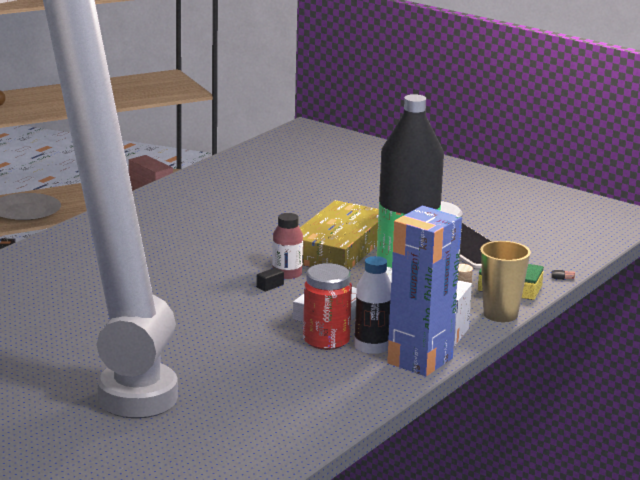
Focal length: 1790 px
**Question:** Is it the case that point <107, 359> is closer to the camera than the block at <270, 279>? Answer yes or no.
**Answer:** yes

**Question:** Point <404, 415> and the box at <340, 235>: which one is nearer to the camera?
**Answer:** Going with point <404, 415>.

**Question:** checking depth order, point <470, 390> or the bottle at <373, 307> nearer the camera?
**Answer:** The nearer one is the bottle at <373, 307>.

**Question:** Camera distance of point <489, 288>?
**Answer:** That's 253 centimetres.

